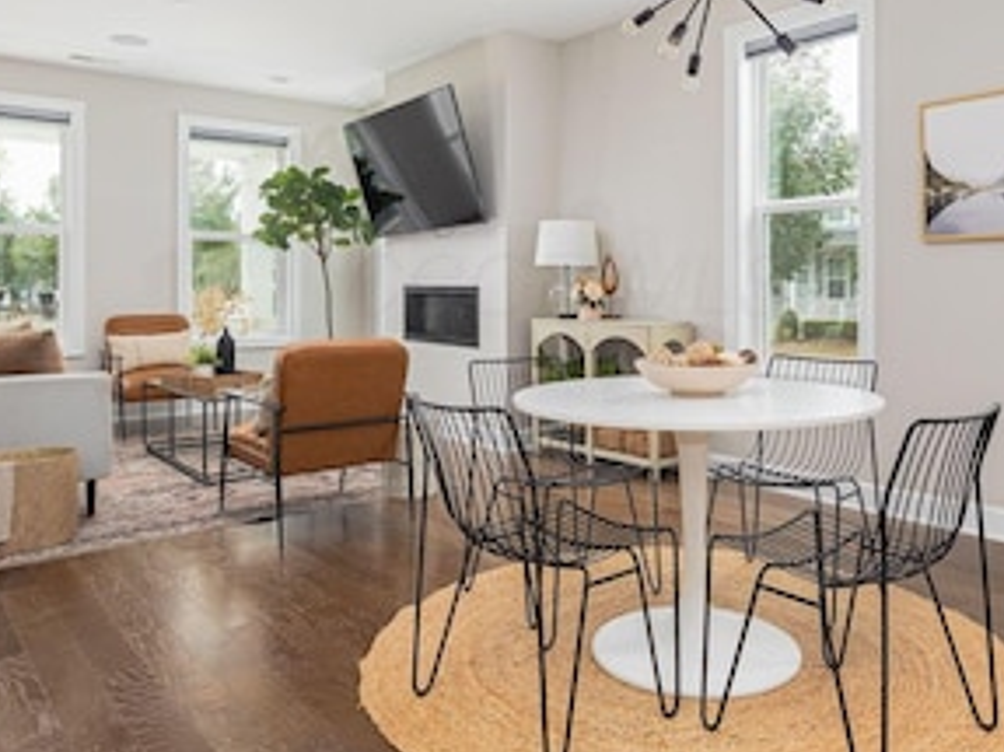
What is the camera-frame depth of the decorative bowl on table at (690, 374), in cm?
237.3
